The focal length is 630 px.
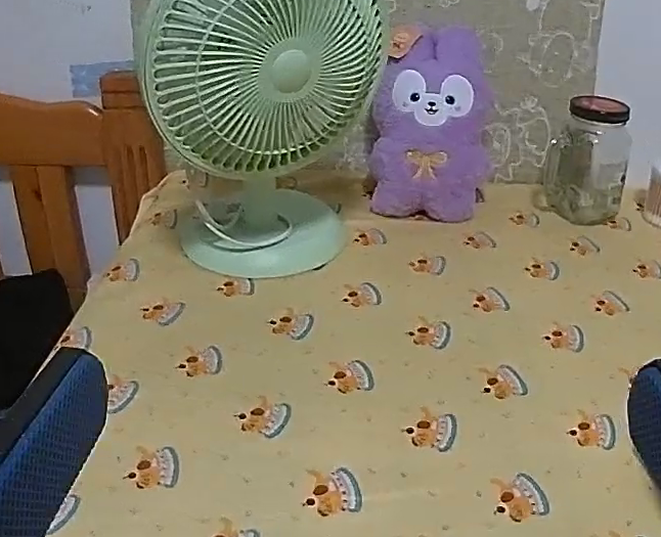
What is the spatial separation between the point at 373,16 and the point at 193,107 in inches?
6.75

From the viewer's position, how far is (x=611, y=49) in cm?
70.6

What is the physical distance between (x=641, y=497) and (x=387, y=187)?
448 millimetres

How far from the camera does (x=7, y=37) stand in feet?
2.401

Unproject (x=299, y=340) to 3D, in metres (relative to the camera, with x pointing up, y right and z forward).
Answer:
(-0.060, -0.026, 0.523)

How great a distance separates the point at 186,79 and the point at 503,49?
435 mm

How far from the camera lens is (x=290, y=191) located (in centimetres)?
72.3

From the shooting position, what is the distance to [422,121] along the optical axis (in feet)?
2.206

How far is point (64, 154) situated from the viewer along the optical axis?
0.786m

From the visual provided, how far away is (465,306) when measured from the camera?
22.19 inches

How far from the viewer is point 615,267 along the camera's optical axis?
2.013ft

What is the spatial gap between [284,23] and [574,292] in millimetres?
366

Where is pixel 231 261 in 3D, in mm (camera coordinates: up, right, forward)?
(6, -96, 611)

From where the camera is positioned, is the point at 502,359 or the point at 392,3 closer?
the point at 502,359

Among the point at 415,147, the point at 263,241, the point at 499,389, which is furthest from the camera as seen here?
the point at 415,147

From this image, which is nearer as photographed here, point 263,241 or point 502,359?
point 502,359

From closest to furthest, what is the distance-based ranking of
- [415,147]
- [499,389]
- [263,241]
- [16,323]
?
[499,389] → [263,241] → [415,147] → [16,323]

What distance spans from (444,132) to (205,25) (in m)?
0.323

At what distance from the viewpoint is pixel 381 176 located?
2.322 ft

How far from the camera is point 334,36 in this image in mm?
482

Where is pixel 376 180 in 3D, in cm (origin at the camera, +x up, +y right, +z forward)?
(11.1, 5.8, 79.2)

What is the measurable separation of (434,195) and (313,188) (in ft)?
0.525
